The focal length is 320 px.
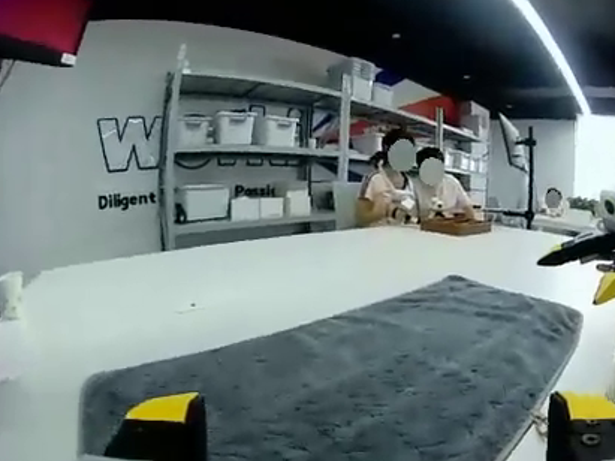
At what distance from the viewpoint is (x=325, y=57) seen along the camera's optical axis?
3.32 m

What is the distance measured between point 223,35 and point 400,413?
3327 mm

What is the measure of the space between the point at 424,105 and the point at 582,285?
4.65 m

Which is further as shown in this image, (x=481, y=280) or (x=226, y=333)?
(x=481, y=280)

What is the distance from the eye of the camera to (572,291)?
0.53 metres

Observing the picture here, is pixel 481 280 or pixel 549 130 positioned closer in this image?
pixel 481 280

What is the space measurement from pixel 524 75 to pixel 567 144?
1.87 m

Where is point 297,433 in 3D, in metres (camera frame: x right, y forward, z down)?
(-0.017, 0.231, 0.171)

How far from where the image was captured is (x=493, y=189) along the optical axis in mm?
5302

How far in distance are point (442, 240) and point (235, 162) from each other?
7.322 ft

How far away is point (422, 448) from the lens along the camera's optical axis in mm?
198

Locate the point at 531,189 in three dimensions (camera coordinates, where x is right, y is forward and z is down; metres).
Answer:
(1.567, 1.825, -0.333)

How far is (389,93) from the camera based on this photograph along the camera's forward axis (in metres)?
3.20

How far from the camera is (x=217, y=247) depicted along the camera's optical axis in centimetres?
110.1

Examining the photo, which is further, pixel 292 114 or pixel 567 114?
pixel 567 114

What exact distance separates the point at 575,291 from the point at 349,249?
697mm

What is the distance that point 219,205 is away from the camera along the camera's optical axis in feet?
8.20

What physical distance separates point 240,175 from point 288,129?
738 mm

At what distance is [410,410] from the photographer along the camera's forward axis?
0.25 m

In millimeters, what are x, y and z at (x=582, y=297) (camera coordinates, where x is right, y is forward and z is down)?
(589, 481, 136)

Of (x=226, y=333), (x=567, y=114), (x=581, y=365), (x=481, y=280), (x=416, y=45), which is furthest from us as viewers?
(x=567, y=114)

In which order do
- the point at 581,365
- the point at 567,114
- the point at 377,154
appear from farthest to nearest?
the point at 567,114, the point at 377,154, the point at 581,365

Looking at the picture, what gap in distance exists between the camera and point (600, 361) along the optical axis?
25.3 centimetres
